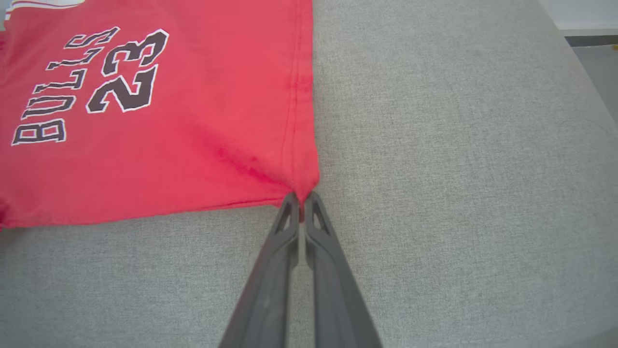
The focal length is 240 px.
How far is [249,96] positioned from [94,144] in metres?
0.14

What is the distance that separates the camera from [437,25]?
0.783ft

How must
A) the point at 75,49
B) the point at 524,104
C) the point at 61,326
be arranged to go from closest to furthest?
1. the point at 61,326
2. the point at 524,104
3. the point at 75,49

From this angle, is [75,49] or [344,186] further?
[75,49]

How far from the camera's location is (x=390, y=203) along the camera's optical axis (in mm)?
186

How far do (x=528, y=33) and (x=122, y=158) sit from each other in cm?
42.0

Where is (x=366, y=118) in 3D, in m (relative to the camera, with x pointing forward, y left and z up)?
(0.203, -0.049, 0.063)

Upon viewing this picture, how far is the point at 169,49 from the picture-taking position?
22.4 cm

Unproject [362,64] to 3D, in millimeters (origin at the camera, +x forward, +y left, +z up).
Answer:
(221, -50, 119)

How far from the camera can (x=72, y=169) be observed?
0.19m

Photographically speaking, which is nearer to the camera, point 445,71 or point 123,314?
point 123,314

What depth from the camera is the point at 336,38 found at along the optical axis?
23.3cm

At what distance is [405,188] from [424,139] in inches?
1.80

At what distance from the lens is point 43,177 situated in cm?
19.2

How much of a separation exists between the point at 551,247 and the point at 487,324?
0.257 ft

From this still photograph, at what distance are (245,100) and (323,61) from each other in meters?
0.08

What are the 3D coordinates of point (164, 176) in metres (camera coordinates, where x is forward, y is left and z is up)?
(0.189, 0.116, 0.012)

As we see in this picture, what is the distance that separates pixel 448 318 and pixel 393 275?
0.05 meters

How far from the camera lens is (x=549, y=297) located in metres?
0.17

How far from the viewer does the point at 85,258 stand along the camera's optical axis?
18.6 cm

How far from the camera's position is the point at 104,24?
24.9 cm

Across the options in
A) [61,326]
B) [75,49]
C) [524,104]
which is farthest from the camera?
[75,49]

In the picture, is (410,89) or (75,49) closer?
(410,89)
